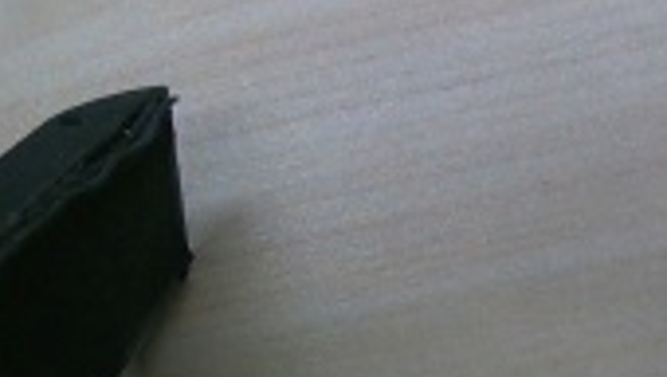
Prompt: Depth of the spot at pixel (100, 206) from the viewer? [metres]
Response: 0.079

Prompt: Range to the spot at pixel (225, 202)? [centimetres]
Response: 11.3

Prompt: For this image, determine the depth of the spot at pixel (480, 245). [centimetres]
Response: 10.6

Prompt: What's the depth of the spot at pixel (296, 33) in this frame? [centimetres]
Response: 11.9

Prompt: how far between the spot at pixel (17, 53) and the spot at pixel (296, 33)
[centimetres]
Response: 3.8

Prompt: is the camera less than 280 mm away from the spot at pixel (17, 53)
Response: Yes.

